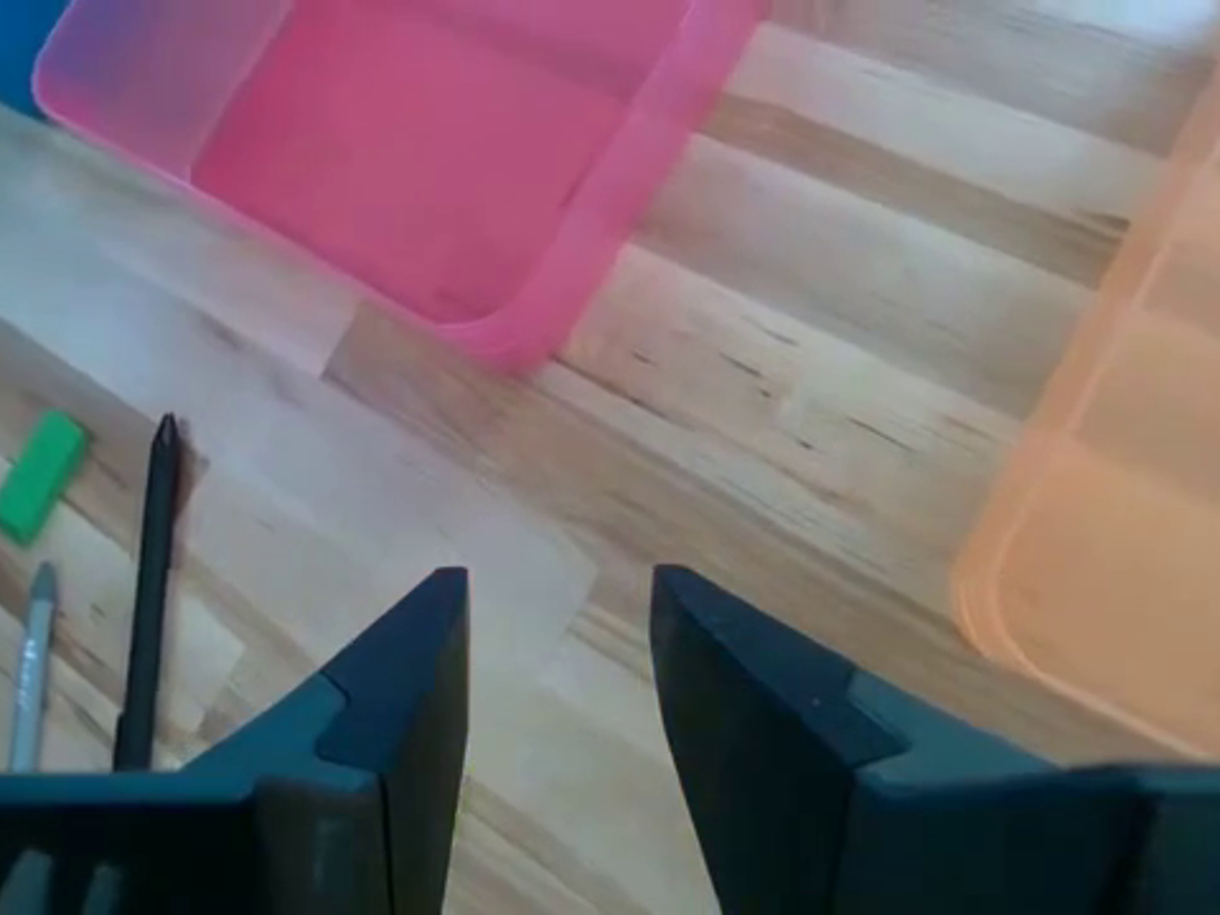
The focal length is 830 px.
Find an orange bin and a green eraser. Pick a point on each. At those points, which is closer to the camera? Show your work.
Orange bin: at (1122, 570), depth ≈ 21.9 cm
Green eraser: at (54, 453), depth ≈ 30.4 cm
Compare the depths: 21.9 < 30.4
Answer: orange bin
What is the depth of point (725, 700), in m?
0.08
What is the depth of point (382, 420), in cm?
28.0
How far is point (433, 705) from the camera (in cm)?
7.2
